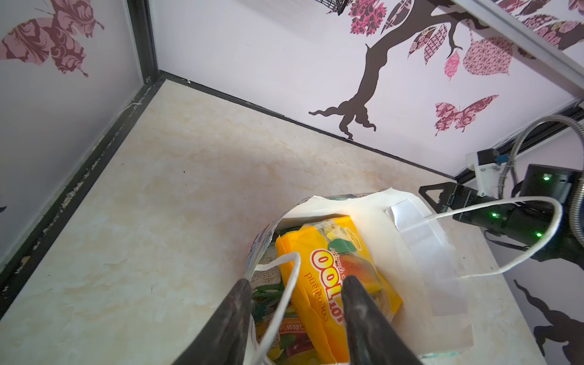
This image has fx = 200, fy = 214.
Question: Estimate the distance between the camera and the spot at column 385, row 135. (Unit: cm) Roughly is fine. Leave out the unit.
Answer: 74

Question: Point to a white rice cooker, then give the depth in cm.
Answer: No white rice cooker visible.

Question: What's the z-distance of the orange snack pouch at column 325, row 277 from the camera? (Unit: cm) Roughly is fine. Leave out the unit.
Answer: 21

